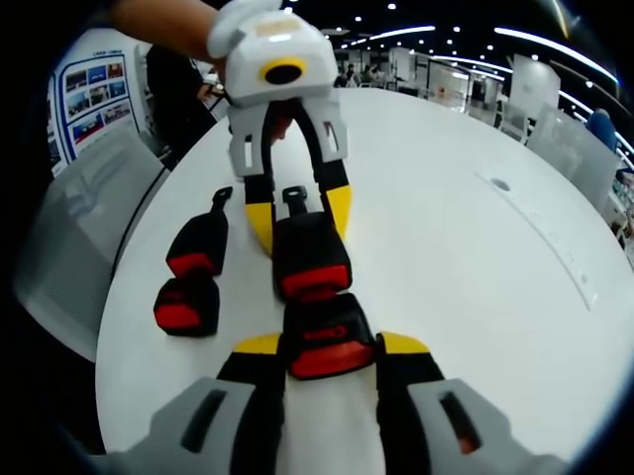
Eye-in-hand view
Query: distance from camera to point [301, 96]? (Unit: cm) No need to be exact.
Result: 13 centimetres.
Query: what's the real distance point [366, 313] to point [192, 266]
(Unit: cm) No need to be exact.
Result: 14 centimetres.
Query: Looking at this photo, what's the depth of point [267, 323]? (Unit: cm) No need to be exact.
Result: 14 centimetres.
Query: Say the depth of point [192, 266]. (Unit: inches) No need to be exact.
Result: 6 inches.
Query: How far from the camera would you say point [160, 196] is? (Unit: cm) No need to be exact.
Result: 30 centimetres.
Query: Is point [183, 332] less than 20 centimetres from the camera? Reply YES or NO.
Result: YES.
